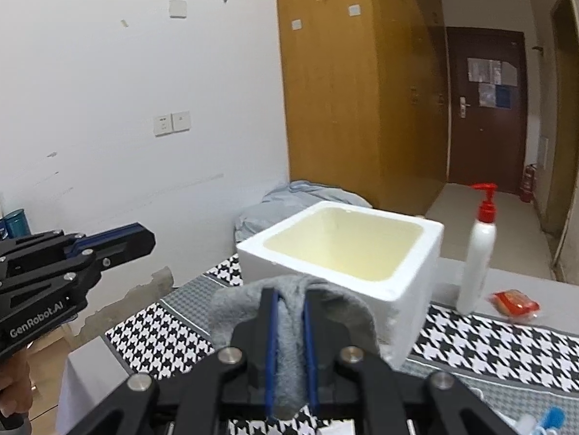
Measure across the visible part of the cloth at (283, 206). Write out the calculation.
Physical span ≈ 60.3 cm
Edge pixels: (236, 219), (345, 190)
Apparent span = √((345 - 236)² + (219 - 190)²) = 113 px
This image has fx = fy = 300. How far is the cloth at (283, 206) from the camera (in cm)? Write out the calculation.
Distance from the camera = focal length × physical span / apparent span = 300 × 60.3 / 113 = 160.1 cm
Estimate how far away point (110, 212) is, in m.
0.999
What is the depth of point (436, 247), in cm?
30.4
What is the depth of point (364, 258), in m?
0.400
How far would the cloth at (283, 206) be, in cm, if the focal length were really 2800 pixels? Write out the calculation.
Distance from the camera = focal length × physical span / apparent span = 2800 × 60.3 / 113 = 1494.2 cm
